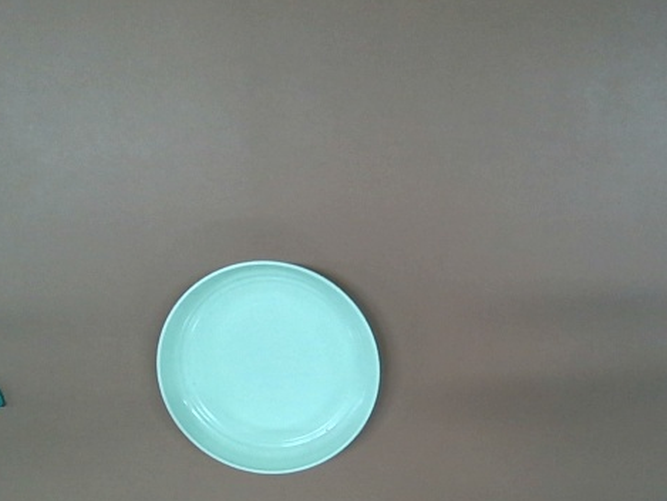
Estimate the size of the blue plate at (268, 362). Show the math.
Real size ≈ 19.8 cm
Edge pixels: (190, 289), (346, 445)
Apparent size = √((346 - 190)² + (445 - 289)²) = 221 px
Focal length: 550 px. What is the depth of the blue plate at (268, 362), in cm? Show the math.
Distance from the camera = focal length × real size / apparent size = 550 × 19.8 / 221 = 49.3 cm
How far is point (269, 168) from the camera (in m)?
0.472
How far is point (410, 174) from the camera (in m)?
0.470
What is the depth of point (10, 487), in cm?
55.3
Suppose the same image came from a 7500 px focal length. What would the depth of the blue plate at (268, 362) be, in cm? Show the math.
Distance from the camera = focal length × real size / apparent size = 7500 × 19.8 / 221 = 671.9 cm
